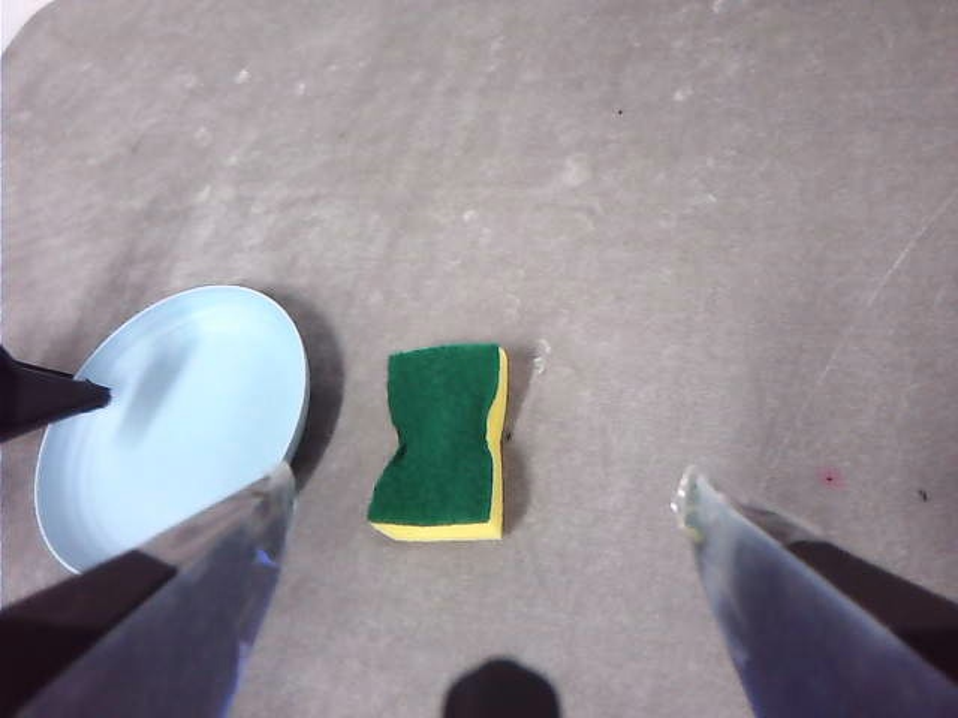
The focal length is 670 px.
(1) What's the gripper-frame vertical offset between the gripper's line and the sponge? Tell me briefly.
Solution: Around 0.113 m down, I think.
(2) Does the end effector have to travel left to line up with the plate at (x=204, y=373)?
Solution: yes
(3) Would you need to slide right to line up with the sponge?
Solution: no
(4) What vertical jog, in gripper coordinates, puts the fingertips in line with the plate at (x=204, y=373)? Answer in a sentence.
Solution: It's 0.107 m down.
